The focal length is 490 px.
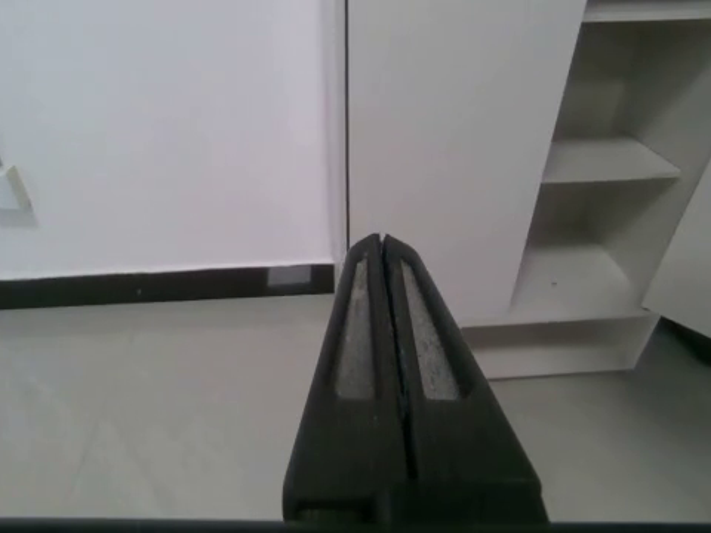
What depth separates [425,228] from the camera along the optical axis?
2.278ft

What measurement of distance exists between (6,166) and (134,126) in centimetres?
25.2

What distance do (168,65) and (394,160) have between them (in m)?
0.454

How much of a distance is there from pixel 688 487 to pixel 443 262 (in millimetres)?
552

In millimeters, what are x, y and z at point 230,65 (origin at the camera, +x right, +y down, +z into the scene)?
(-216, -343, 810)

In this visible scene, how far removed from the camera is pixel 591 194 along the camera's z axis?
3.262ft

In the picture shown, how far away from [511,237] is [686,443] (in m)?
0.512

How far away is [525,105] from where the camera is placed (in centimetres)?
61.0

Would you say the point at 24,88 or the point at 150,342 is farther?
the point at 150,342

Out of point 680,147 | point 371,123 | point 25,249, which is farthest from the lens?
point 25,249

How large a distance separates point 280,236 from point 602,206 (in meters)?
0.651

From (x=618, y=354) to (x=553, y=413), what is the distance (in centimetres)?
20.8

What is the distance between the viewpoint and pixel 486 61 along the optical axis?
57.2cm

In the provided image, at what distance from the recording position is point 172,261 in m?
0.996

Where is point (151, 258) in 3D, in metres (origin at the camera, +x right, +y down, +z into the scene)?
(-0.429, -0.017, 0.986)

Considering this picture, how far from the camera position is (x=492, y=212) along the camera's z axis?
2.283 feet

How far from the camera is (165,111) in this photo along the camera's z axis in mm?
836

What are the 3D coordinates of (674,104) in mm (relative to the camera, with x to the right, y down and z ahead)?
(499, -254, 760)

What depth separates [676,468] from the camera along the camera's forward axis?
0.808m

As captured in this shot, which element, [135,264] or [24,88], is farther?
[135,264]

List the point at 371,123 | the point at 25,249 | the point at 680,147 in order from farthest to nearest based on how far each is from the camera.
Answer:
the point at 25,249, the point at 680,147, the point at 371,123

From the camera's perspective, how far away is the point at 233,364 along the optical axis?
922 mm

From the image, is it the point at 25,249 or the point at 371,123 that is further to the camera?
the point at 25,249
